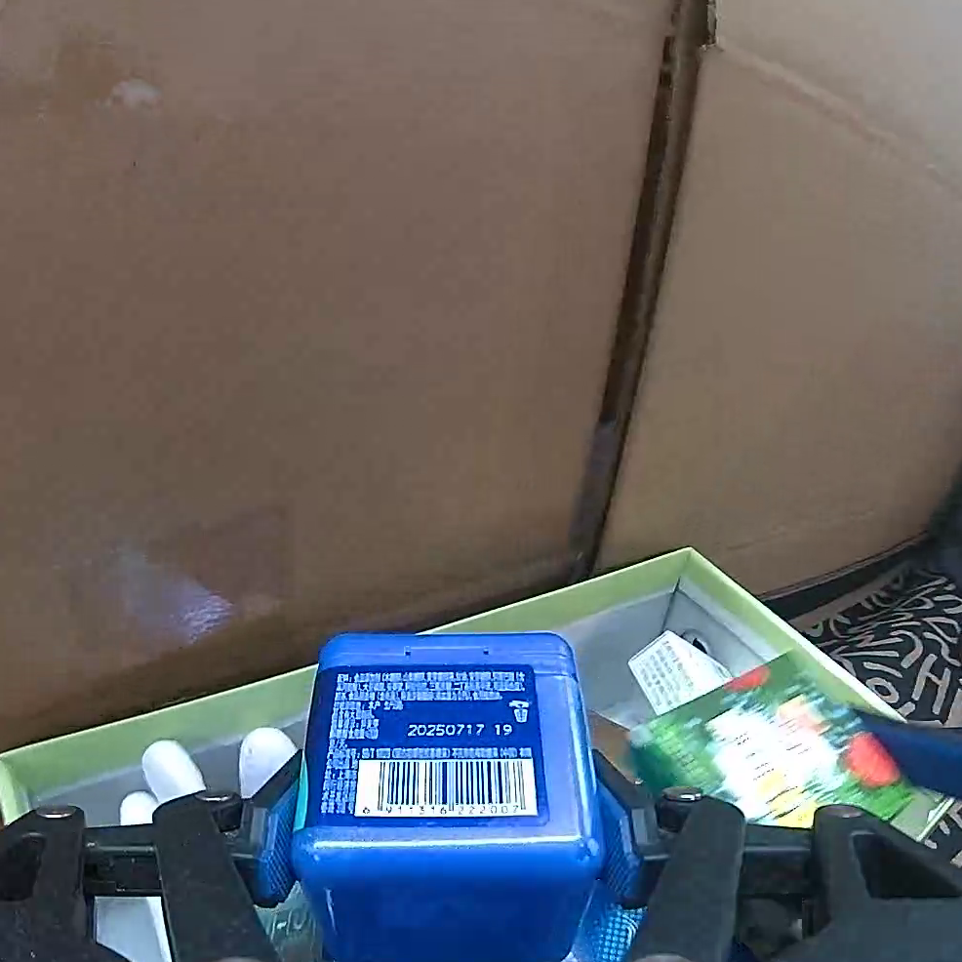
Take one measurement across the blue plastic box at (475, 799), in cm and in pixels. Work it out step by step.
True size ~ 4.7 cm
Edges: (300, 801), (595, 799)
Apparent size = sqrt((595 - 300)**2 + (801 - 799)**2) = 295 px
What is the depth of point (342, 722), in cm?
12.4
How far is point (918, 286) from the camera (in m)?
0.314
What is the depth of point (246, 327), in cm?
16.7
